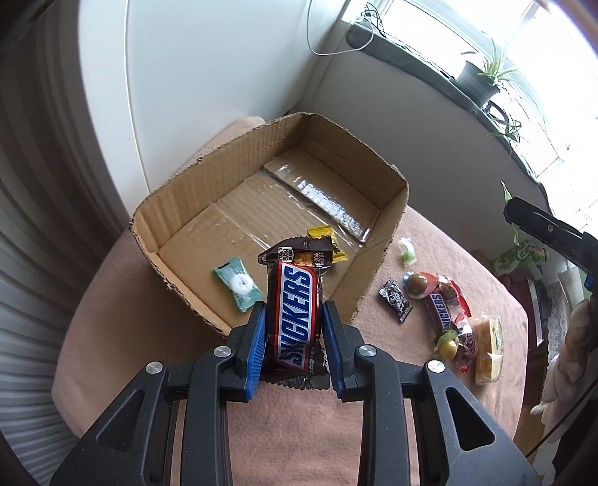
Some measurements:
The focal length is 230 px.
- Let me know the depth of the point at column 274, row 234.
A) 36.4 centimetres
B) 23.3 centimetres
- B
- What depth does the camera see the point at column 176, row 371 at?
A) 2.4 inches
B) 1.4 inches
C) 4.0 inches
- A
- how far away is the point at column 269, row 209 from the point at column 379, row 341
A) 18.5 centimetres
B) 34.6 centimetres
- A
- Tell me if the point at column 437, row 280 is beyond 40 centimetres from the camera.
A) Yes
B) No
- B
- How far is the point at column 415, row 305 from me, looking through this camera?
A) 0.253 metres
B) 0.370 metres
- A
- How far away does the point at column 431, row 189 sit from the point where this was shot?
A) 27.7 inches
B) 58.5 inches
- A
